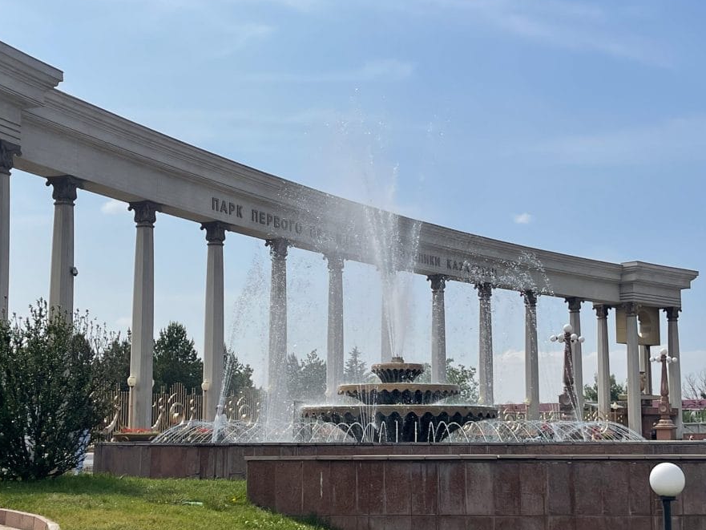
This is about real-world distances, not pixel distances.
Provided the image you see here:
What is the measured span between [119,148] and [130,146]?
0.45 m

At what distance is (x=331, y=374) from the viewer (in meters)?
38.0

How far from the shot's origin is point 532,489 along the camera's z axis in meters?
13.0

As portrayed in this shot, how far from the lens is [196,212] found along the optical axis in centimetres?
3322

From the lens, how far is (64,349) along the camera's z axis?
16.7 meters

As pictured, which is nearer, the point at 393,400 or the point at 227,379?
the point at 393,400

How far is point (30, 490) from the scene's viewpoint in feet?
48.8

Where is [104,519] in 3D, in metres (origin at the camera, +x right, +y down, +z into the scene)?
(-2.71, 2.77, 11.34)

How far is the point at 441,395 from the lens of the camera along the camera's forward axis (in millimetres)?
21387

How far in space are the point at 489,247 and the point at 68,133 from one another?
2360 cm

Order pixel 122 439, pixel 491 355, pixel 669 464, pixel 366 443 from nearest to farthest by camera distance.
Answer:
pixel 669 464 → pixel 366 443 → pixel 122 439 → pixel 491 355

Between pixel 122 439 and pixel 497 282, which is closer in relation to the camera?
pixel 122 439

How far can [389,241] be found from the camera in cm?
3730

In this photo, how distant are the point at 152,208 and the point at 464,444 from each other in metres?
17.8

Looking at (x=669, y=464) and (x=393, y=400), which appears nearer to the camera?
(x=669, y=464)

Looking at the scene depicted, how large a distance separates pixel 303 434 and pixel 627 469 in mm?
12450

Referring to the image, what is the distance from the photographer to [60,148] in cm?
2846

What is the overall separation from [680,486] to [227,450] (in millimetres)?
8013

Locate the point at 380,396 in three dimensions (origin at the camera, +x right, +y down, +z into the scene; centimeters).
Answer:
(55, 263, 2080)

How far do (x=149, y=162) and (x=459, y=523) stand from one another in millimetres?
20717

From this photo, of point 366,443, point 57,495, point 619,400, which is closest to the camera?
point 57,495

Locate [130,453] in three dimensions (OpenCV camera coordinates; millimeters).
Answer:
(-3816, 3227, 17813)

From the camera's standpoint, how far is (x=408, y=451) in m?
16.4
